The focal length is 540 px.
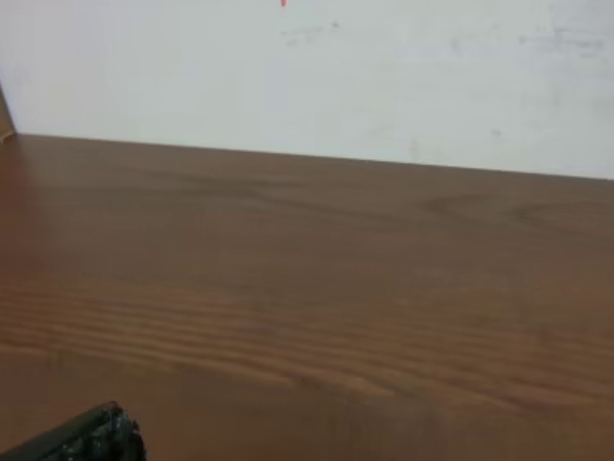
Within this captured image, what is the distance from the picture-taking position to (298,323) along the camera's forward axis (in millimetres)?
378

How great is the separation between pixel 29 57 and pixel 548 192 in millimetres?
604

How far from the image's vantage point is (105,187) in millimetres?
589

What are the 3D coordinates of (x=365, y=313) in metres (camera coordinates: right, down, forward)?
(0.042, 0.059, 0.381)

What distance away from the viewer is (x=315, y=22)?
572mm

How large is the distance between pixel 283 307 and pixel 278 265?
5.5 centimetres

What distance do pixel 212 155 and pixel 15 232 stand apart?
216 millimetres

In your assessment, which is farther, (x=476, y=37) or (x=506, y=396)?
(x=476, y=37)

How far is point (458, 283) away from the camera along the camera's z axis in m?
0.404

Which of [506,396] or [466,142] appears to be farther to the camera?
[466,142]

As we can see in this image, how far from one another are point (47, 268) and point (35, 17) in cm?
34.4

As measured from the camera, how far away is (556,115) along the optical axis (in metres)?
0.544

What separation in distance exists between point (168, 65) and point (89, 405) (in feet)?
1.385

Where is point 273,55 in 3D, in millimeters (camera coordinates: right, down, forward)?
(-33, -187, 602)

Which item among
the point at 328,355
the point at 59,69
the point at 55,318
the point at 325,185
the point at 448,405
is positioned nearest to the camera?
the point at 448,405

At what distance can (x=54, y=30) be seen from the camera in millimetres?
661

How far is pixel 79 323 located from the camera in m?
0.397

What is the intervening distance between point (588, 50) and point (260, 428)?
467 millimetres

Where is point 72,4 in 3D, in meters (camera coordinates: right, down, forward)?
(-0.247, -0.243, 0.639)

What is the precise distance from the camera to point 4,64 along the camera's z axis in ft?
2.296

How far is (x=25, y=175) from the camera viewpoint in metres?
0.623

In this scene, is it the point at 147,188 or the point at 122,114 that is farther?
the point at 122,114

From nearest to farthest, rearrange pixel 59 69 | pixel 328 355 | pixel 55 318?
pixel 328 355, pixel 55 318, pixel 59 69
